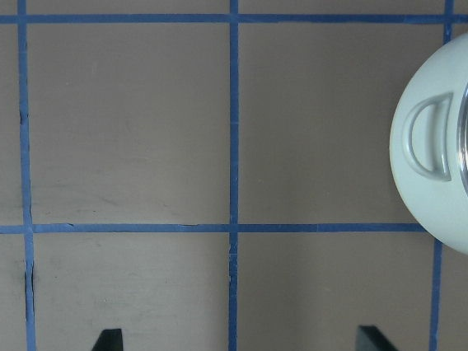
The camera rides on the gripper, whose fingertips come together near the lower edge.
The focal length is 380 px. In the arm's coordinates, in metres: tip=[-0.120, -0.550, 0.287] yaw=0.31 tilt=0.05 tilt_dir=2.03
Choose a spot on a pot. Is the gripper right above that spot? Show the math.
Pot: at (428, 142)
Where the gripper would land: (219, 235)
Gap right in the picture: about 0.177 m
Gap up in the picture: about 0.096 m
Picture right, in the arm's axes = (cos(yaw), sin(yaw)) = (cos(0.31), sin(0.31)) = (0.952, 0.305)
Picture up, in the arm's axes = (-sin(yaw), cos(yaw)) = (-0.305, 0.952)
Move = gap right * picture right + gap up * picture up = 0.177 * (0.952, 0.305) + 0.096 * (-0.305, 0.952) = (0.139, 0.145) m
Target = tip + move = (-0.120, -0.550) + (0.139, 0.145) = (0.019, -0.405) m
Distance to move = sqrt(0.139^2 + 0.145^2) = 0.201 m
Lined up (within 0.02 m)? 0.201 >= 0.02, so no
